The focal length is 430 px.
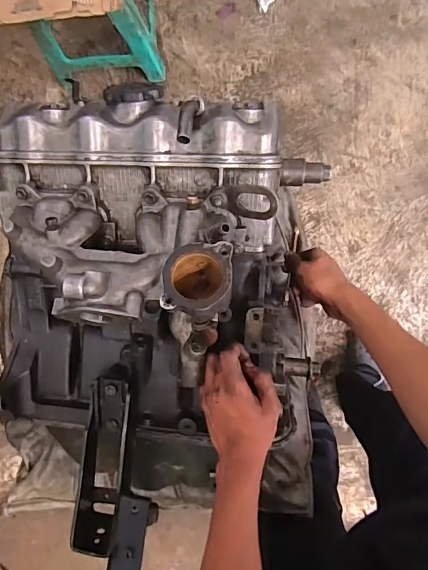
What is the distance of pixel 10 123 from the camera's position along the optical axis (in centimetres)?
45.2

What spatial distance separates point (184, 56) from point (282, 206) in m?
0.801

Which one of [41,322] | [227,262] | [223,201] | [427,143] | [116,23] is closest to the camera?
[227,262]

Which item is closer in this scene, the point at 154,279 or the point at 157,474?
the point at 154,279

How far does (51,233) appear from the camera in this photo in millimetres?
420

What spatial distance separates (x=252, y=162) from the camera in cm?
44.1

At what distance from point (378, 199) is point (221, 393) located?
3.093 feet

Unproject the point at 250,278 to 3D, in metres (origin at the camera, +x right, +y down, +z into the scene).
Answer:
(0.039, -0.008, 0.483)

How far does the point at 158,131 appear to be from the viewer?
0.449 metres

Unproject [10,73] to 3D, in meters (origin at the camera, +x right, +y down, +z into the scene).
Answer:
(-0.639, -0.666, 1.282)

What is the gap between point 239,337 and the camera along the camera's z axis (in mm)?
487

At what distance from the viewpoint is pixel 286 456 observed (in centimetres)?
66.6

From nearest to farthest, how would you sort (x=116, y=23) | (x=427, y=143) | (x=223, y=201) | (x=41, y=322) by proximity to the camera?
(x=223, y=201)
(x=41, y=322)
(x=116, y=23)
(x=427, y=143)

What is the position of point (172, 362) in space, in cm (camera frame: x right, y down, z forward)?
(-5.2, 9.5, 52.5)

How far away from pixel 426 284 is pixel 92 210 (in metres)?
1.029

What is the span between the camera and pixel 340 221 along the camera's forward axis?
4.033 ft

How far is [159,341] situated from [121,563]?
0.771ft

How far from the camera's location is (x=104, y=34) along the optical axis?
1.290m

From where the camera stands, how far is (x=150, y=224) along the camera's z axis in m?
0.438

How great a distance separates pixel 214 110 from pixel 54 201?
19.8 centimetres

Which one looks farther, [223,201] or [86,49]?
[86,49]

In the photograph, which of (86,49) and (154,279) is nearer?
(154,279)

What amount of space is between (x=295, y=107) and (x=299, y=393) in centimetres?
87.2
